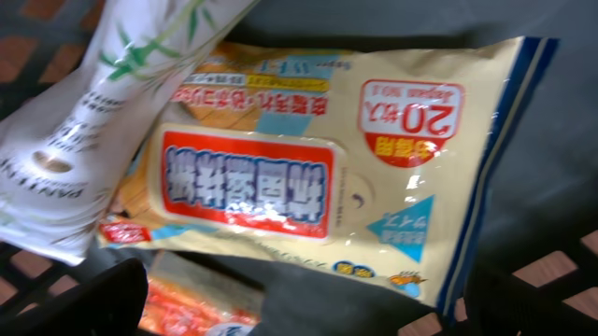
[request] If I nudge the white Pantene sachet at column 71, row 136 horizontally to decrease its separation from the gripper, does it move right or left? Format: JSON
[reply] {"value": "right"}
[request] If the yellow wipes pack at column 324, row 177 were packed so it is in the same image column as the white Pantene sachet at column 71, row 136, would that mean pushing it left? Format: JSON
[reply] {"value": "yes"}
